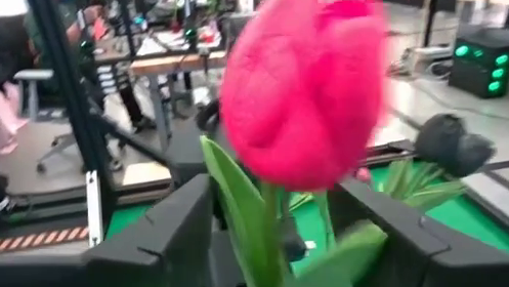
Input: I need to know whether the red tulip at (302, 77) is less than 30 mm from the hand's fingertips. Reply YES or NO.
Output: NO
